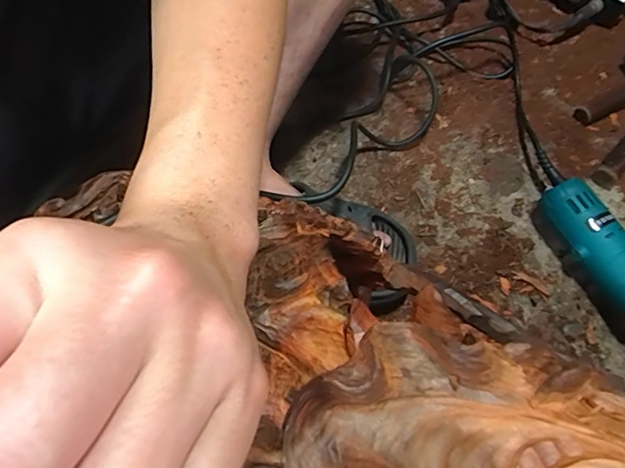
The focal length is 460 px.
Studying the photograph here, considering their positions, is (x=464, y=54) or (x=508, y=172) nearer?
(x=508, y=172)

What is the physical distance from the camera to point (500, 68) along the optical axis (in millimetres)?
569

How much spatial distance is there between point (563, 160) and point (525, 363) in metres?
0.418

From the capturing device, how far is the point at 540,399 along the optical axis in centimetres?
16.5

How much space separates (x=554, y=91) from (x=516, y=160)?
123 mm

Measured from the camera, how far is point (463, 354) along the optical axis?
16.3cm

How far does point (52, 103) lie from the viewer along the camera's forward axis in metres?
0.346

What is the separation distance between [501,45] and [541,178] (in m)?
0.190

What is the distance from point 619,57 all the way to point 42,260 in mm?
677

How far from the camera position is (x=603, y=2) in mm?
556

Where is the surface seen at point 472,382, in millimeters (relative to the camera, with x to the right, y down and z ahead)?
(60, 56, 168)

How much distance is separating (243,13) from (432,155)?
0.338 metres

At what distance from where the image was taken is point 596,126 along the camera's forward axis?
52.4 cm

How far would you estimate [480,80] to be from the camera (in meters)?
0.562

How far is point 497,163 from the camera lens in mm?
508

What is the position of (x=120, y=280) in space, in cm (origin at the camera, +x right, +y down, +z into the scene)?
(-4.0, 1.0, 9.8)

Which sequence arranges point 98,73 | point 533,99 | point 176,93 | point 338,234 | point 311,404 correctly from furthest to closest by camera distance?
point 533,99
point 98,73
point 338,234
point 176,93
point 311,404

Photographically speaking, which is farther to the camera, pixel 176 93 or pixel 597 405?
pixel 176 93

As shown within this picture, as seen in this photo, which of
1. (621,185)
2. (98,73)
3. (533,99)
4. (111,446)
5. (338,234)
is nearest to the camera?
(111,446)

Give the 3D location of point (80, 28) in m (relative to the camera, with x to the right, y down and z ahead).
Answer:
(-0.168, -0.150, 0.343)

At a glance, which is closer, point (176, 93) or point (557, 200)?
point (176, 93)

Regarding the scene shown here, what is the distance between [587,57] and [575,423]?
0.559m

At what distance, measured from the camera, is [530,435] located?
16.1 cm
